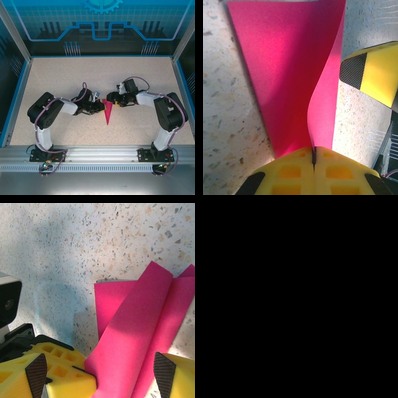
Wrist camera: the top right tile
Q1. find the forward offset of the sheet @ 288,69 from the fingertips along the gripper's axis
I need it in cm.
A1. 2.4 cm.

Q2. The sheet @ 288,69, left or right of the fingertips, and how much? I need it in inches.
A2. Left: 0.6 in.

